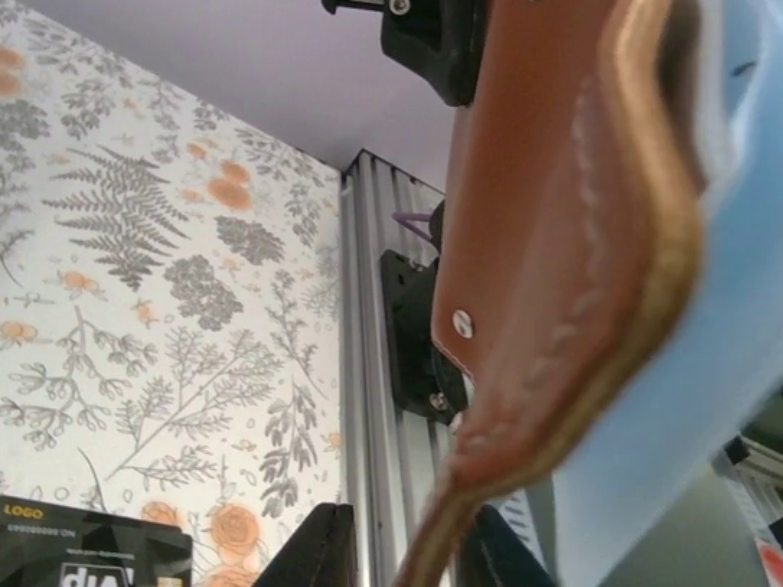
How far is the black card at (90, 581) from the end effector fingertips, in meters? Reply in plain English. The fingertips are 0.241 m from the black card at (90, 581).
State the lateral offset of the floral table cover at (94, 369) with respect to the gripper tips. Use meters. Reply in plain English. Probably 0.175 m left.
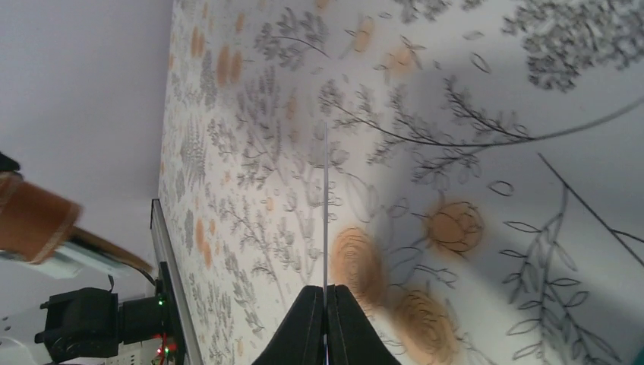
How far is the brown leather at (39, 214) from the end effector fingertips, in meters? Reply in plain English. The fingertips are 0.092 m from the brown leather at (39, 214).
